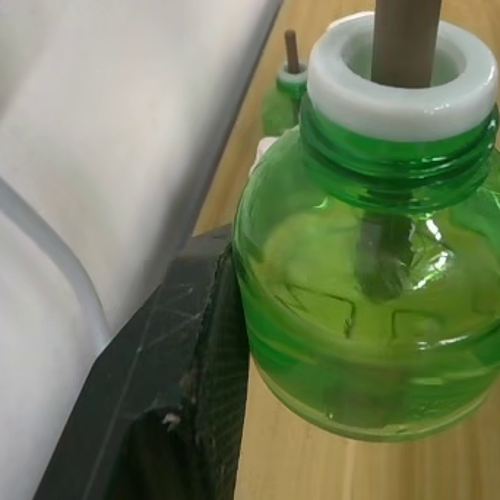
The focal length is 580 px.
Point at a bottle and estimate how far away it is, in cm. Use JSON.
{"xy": [386, 255], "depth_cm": 7.0}
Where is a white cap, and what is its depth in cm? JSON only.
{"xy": [458, 101], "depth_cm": 6.2}
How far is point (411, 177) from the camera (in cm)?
6.5
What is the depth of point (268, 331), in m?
0.08
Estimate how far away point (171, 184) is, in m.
0.34
